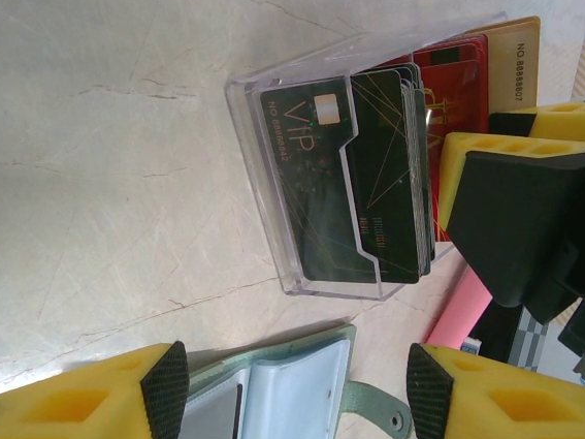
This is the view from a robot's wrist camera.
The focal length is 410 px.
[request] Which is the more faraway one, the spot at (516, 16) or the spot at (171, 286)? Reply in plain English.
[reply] Comparing how far the spot at (516, 16) and the spot at (171, 286) are from the camera, the farther is the spot at (516, 16).
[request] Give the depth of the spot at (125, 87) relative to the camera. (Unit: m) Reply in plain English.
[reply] The spot at (125, 87) appears at a camera distance of 0.130 meters.
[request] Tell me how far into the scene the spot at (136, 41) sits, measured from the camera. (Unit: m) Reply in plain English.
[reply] The distance between the camera and the spot at (136, 41) comes out to 0.129 meters.
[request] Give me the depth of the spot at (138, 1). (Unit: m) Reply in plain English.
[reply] The range from the camera to the spot at (138, 1) is 0.127 meters.
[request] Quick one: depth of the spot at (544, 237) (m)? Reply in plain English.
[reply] Seen from the camera, the spot at (544, 237) lies at a depth of 0.125 meters.
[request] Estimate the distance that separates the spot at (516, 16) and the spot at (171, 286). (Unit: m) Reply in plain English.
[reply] A straight line from the spot at (516, 16) to the spot at (171, 286) would be 0.387 meters long.
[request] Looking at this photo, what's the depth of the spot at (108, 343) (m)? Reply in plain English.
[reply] The camera depth at the spot at (108, 343) is 0.142 meters.
